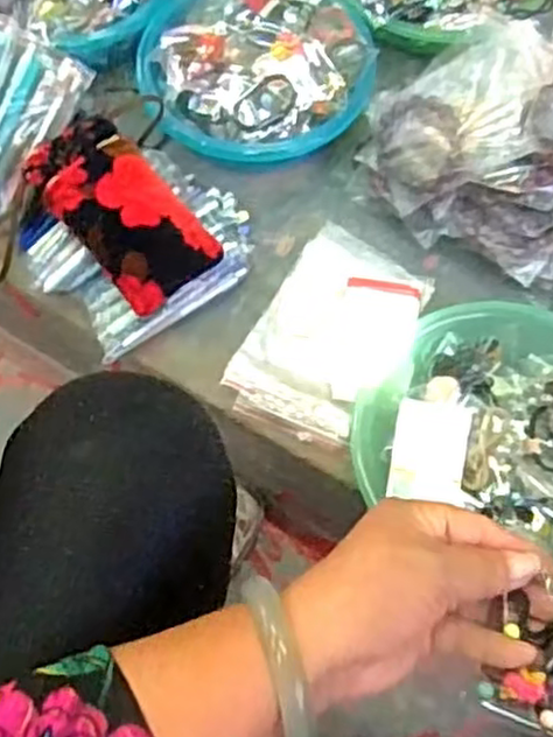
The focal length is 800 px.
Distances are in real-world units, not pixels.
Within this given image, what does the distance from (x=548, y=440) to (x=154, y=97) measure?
456mm

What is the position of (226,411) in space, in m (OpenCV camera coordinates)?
(-0.044, 0.037, 0.713)

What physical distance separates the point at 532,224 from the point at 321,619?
48.1cm

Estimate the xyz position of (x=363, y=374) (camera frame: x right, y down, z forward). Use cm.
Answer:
(7.7, 0.5, 71.9)

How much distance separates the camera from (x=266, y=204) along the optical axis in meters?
0.789

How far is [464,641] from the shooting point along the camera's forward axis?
1.247 ft

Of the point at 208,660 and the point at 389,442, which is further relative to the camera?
the point at 389,442

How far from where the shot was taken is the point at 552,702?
379mm

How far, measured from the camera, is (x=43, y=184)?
68.7cm

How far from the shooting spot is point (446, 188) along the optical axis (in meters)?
0.731

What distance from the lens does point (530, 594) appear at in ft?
1.269

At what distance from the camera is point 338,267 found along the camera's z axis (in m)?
0.747

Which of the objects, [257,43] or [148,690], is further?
[257,43]

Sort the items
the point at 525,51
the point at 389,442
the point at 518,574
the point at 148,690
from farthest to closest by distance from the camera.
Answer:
the point at 525,51, the point at 389,442, the point at 518,574, the point at 148,690

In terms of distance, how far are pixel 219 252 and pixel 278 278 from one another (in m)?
0.086

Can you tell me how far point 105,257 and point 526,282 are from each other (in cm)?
37.0

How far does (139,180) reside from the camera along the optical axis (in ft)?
2.217

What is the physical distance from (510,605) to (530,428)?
0.272m

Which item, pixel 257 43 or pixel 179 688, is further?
pixel 257 43

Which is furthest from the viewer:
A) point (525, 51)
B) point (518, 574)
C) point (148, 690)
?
point (525, 51)

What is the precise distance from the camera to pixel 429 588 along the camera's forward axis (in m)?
0.355

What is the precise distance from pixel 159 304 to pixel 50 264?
0.344 feet

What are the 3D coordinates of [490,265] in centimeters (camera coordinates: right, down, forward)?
(19.7, -9.5, 74.3)
